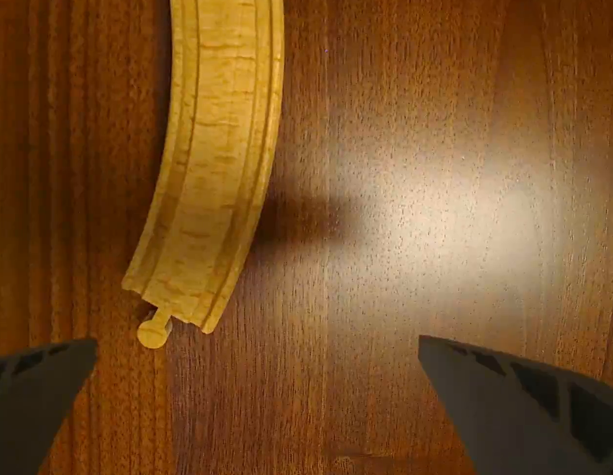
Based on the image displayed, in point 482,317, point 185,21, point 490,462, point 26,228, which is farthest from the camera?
point 482,317

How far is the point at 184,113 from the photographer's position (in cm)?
16.6

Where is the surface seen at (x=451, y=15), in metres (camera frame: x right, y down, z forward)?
(0.056, -0.083, 0.176)

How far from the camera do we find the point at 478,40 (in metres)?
0.178

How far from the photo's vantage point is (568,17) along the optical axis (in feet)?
0.586

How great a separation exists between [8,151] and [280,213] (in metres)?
0.112

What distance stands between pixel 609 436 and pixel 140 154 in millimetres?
167

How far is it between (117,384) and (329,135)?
137mm

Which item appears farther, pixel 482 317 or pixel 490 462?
pixel 482 317

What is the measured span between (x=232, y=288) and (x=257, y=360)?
0.125 feet

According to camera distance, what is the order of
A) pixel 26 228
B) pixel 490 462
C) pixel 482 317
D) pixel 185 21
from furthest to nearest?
pixel 482 317 → pixel 26 228 → pixel 185 21 → pixel 490 462

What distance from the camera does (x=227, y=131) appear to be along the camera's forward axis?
167 mm

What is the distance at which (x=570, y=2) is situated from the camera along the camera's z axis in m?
0.178

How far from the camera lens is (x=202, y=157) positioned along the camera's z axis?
0.550 feet

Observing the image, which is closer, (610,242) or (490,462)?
(490,462)

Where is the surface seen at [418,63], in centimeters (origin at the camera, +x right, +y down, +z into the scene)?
(4.3, -6.6, 17.8)

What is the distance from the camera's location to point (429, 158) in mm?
186

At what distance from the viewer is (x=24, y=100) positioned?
0.558 ft

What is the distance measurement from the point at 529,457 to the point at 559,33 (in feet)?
0.548

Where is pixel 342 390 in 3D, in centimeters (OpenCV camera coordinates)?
(1.6, 6.5, 20.3)

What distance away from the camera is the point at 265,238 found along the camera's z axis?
0.616 feet

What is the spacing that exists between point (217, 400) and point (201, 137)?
0.364 feet
